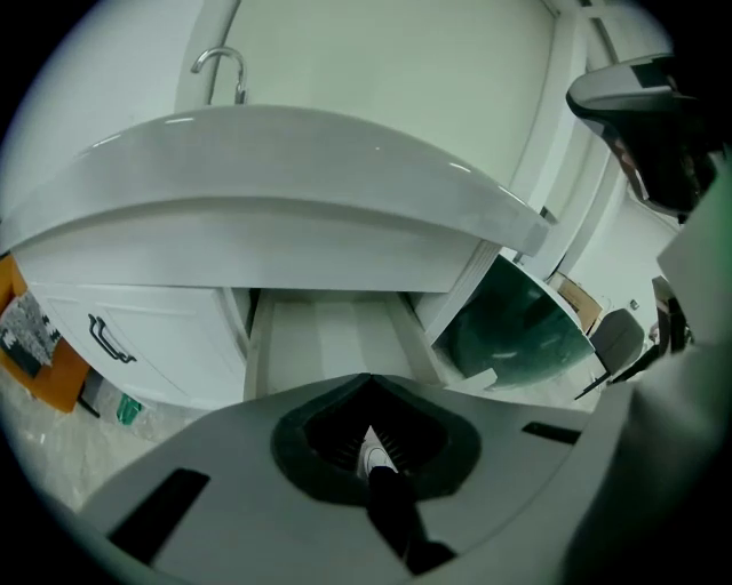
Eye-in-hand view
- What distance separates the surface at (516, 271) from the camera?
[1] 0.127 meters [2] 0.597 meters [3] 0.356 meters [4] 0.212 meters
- 3
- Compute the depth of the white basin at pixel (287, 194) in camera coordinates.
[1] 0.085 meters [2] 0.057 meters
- 1
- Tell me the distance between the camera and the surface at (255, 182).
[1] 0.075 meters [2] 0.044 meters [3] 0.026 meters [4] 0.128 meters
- 1
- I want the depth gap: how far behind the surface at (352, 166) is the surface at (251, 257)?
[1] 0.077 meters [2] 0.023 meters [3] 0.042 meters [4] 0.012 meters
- 3
